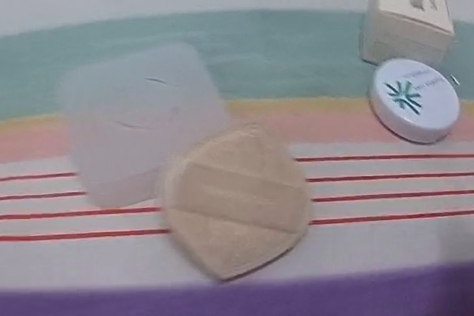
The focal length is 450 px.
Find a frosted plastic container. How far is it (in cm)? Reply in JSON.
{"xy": [135, 111], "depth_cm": 22.1}
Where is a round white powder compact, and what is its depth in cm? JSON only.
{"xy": [412, 98], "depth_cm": 22.8}
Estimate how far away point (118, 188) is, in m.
0.213
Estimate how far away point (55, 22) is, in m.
0.300
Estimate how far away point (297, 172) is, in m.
0.197
